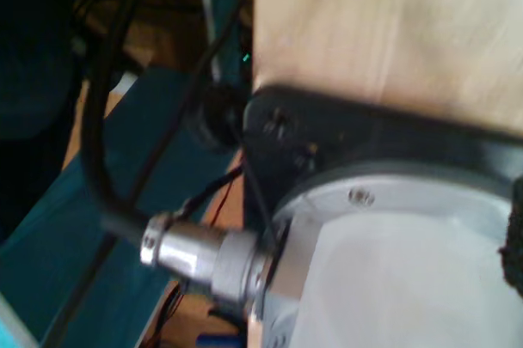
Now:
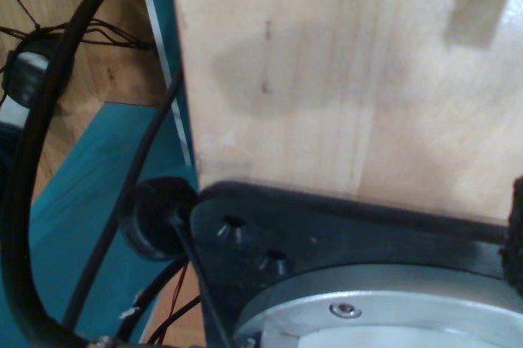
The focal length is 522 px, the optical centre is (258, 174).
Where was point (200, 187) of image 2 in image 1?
[255, 87]
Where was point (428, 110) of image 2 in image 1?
[444, 18]
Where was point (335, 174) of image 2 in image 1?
[366, 76]
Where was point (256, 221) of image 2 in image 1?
[297, 116]
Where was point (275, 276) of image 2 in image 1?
[307, 170]
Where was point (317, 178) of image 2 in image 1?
[350, 80]
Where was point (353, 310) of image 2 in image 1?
[368, 197]
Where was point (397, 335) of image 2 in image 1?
[404, 219]
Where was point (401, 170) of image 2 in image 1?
[419, 74]
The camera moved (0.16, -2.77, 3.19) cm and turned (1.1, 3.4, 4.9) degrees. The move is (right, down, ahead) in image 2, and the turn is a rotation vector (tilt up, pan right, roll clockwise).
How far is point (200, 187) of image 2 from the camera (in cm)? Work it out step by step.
Same point in image 1: (255, 87)
Lens distortion: small
Corrected for the turn = (255, 87) rotated by (-1.1, -3.4, -4.9) degrees = (217, 99)
Shift in y = 99 - 187 = -88 px
Pixels from centre = 99 - 174 = -75 px
Depth = (focal length * move down - pixels from centre * move ahead) / shift = (522 * (-2.77) - (-75) * 3.19) / (-88) = (-1445.94 - (-239.25)) / (-88) = -1206.69 / (-88) = 13.7 cm
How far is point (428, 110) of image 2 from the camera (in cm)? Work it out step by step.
Same point in image 1: (444, 18)
Lens distortion: small
Corrected for the turn = (444, 18) rotated by (-1.1, -3.4, -4.9) degrees = (396, 18)
Shift in y = 18 - 110 = -92 px
Pixels from centre = 18 - 174 = -156 px
Depth = (focal length * move down - pixels from centre * move ahead) / shift = (522 * (-2.77) - (-156) * 3.19) / (-92) = (-1445.94 - (-497.64)) / (-92) = -948.3 / (-92) = 10.3 cm
